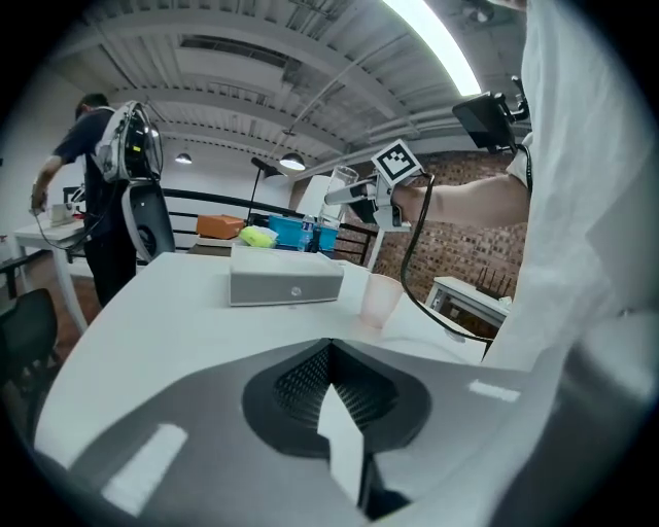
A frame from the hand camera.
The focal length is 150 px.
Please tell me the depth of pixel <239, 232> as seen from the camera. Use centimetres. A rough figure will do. Close to 74 cm.
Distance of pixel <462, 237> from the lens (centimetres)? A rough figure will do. It's 150 cm away.
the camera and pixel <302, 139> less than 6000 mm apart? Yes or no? Yes.
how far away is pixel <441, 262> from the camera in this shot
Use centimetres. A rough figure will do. Somewhere near 172 cm.
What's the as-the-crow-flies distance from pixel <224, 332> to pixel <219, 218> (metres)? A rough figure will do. It comes to 0.58 m.
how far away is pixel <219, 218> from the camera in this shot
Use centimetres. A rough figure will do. 57 cm from the camera.
